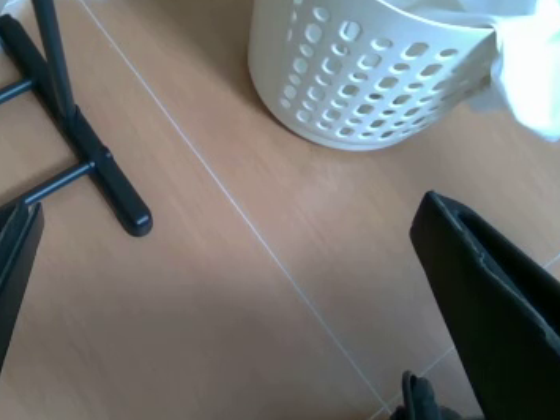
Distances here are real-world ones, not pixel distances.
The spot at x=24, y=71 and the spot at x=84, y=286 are 332 mm apart.
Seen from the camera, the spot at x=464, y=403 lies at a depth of 711 mm.
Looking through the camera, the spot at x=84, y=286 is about 648 mm away.
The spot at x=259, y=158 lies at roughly 777 mm from the camera.
